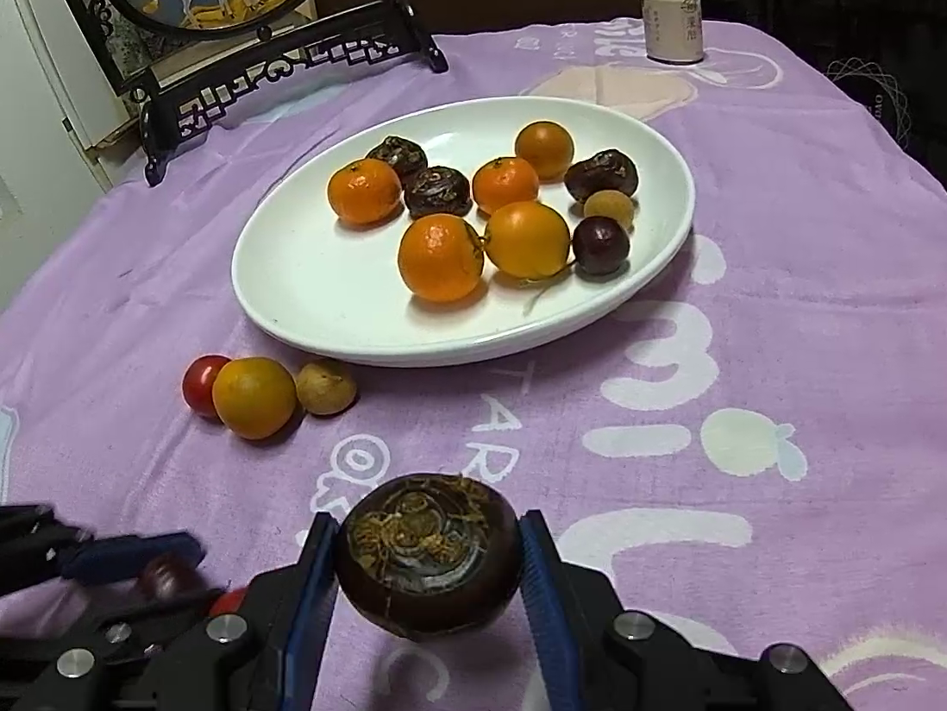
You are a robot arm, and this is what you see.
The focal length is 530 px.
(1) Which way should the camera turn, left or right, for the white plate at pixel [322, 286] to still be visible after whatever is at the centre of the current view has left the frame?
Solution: left
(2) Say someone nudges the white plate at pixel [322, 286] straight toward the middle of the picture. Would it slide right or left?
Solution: right
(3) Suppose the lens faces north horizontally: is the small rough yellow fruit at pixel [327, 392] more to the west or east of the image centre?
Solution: west
